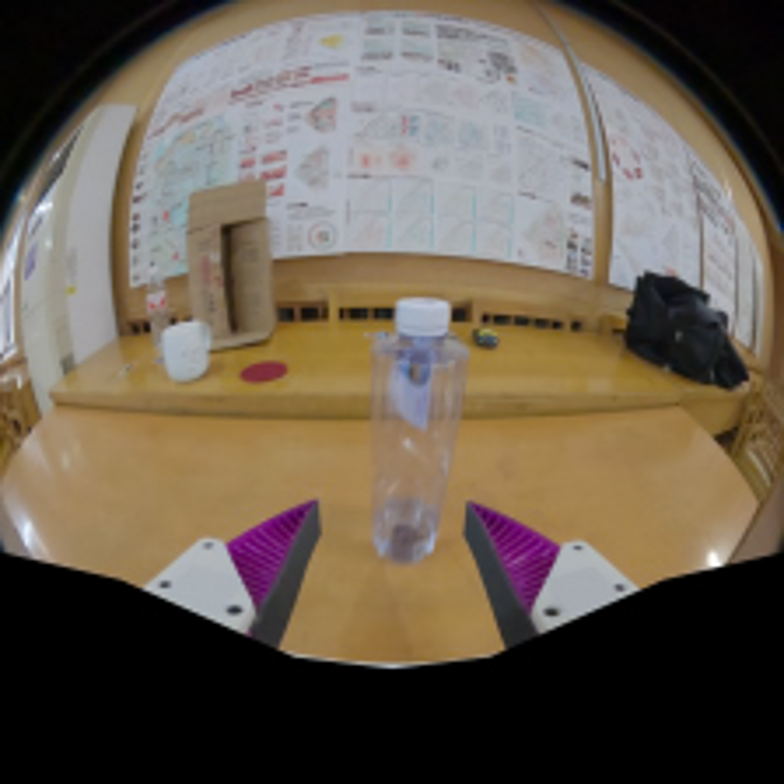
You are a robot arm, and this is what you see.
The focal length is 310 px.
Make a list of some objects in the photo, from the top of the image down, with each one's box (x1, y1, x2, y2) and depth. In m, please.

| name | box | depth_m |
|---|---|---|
| cardboard box | [189, 182, 276, 350] | 0.594 |
| clear plastic bottle | [147, 262, 168, 357] | 0.602 |
| wooden chair | [329, 287, 469, 322] | 0.847 |
| clear plastic bottle | [371, 298, 469, 564] | 0.178 |
| wooden chair | [472, 298, 592, 332] | 0.892 |
| white mug | [161, 322, 210, 382] | 0.444 |
| small black object | [472, 329, 500, 346] | 0.666 |
| red round coaster | [242, 360, 287, 382] | 0.528 |

